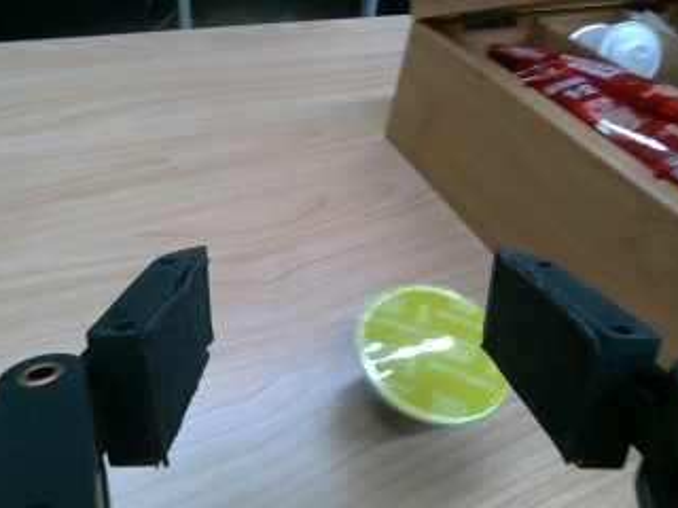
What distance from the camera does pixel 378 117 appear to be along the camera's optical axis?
1.063 ft

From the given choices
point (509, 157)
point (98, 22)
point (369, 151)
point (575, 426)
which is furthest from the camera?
point (98, 22)

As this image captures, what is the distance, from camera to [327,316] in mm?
204

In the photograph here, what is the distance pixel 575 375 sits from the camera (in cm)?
6.7

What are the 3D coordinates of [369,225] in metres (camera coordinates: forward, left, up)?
(0.247, -0.016, 0.015)

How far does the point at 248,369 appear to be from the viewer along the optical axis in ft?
0.592

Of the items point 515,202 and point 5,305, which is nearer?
point 5,305

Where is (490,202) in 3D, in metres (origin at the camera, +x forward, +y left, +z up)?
(0.237, -0.075, 0.026)

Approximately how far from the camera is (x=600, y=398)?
0.065 metres

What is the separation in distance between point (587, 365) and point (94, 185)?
0.244 m

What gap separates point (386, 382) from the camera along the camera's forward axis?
0.477 feet

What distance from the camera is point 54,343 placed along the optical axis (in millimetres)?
174

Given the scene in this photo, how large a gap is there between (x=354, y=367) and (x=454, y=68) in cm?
15.6

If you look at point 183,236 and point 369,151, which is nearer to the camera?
point 183,236

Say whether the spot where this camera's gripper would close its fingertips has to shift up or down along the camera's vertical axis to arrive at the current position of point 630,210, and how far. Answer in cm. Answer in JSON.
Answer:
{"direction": "up", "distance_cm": 2.3}

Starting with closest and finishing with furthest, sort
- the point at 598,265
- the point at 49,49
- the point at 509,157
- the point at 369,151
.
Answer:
the point at 598,265 < the point at 509,157 < the point at 369,151 < the point at 49,49

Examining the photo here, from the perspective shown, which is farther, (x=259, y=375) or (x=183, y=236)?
(x=183, y=236)

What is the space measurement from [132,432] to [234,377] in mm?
116

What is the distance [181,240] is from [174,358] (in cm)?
15.9

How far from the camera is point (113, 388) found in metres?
0.061

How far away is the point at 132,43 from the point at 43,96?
9.6 centimetres

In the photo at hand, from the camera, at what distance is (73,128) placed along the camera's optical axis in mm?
267

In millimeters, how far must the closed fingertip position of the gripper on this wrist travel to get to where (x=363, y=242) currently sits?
125

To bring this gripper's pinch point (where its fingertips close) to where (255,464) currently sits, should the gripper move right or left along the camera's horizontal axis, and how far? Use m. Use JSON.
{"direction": "left", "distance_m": 0.030}

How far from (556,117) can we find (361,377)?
13.4cm

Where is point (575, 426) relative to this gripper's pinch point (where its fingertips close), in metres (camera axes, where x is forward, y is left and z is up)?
(-0.046, -0.032, -0.017)

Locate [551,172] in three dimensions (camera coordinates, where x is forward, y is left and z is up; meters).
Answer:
(0.201, -0.089, 0.034)
